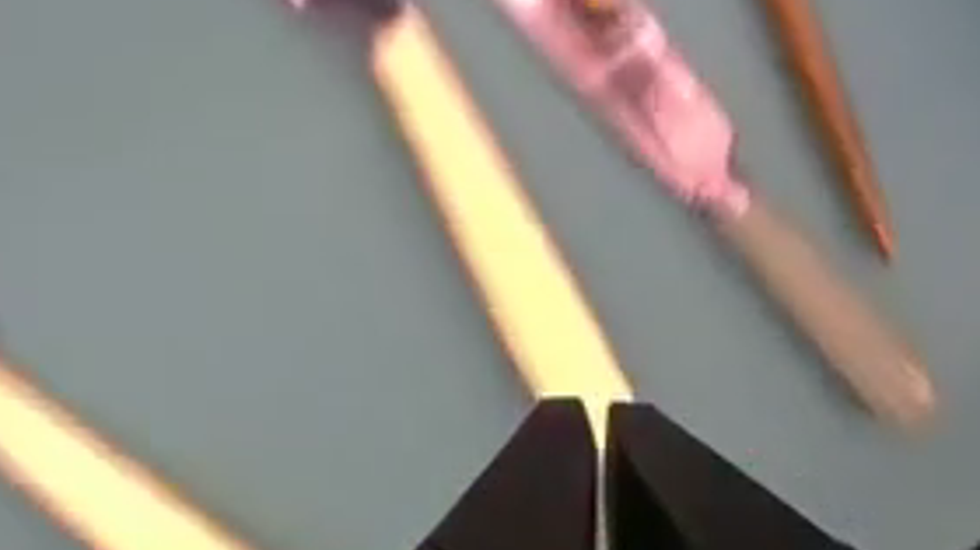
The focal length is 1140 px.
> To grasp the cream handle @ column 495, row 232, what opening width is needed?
roughly 1.9 cm
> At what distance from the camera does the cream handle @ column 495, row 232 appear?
roughly 23.9 cm
